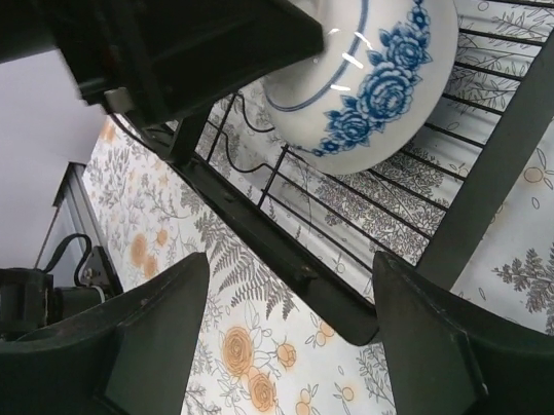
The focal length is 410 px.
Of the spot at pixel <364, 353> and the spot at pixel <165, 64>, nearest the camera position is the spot at pixel <165, 64>.
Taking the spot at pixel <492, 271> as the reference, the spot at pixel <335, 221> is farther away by 3.1 in.
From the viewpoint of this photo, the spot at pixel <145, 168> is 20.0 in away.
